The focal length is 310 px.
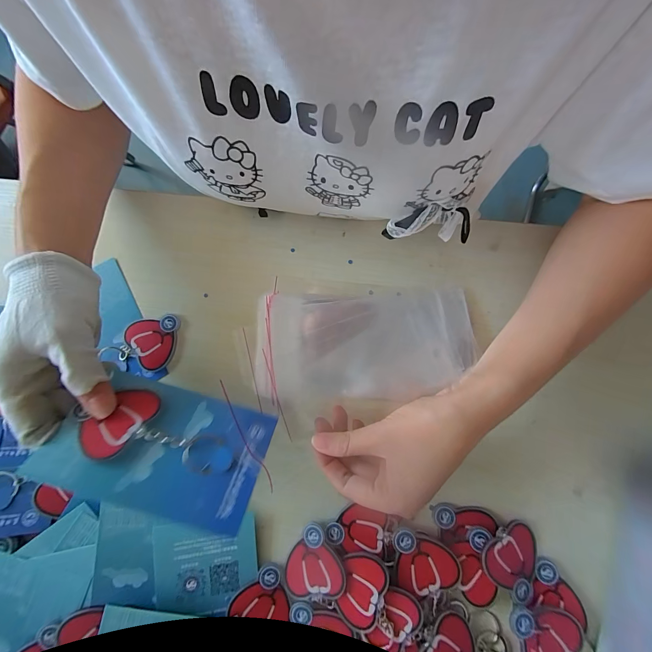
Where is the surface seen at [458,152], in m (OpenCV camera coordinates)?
(0.081, -0.106, 0.186)

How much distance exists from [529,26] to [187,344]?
312mm

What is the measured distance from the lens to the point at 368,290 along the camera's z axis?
0.296 meters

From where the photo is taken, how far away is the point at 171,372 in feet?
0.946

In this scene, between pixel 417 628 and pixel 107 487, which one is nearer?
pixel 107 487

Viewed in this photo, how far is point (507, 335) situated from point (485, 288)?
0.075 m

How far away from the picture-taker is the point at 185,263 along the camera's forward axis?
11.97 inches

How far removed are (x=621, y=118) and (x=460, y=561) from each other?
322mm

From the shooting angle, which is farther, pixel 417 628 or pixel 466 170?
pixel 417 628

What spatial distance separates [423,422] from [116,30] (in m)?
0.265

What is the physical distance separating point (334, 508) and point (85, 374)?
0.213m

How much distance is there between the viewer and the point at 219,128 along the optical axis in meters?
0.182

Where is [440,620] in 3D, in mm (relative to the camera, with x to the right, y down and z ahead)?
(87, 225, 233)

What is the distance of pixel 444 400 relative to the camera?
196 millimetres

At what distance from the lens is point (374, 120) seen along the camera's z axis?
0.173 m

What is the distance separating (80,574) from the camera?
9.44 inches

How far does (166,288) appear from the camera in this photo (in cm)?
30.3

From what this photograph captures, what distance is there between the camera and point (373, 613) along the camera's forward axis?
0.232m

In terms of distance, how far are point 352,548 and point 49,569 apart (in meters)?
0.239

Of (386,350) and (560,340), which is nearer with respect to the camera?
(560,340)

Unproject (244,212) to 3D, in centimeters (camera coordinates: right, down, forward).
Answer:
(-8.3, -11.6, 31.0)
